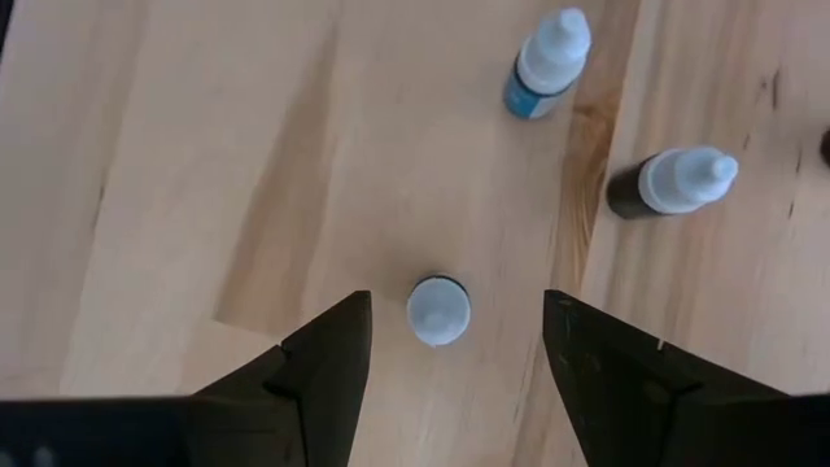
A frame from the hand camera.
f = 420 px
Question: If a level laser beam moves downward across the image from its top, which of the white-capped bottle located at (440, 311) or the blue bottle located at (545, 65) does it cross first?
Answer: the blue bottle

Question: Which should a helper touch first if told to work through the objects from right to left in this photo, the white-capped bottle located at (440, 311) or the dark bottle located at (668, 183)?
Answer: the dark bottle

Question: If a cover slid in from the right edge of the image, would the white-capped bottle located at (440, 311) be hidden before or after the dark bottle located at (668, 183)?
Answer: after

